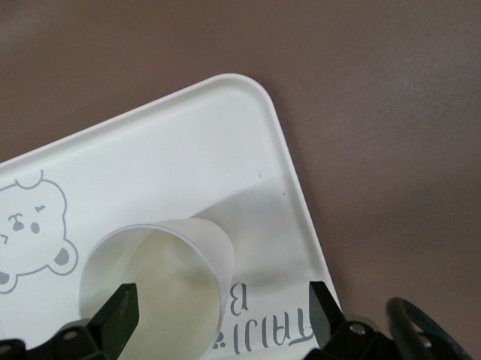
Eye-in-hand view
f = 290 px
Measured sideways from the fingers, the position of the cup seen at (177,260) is 3.7 centimeters to the left.
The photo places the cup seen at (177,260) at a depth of 21.9 centimeters.
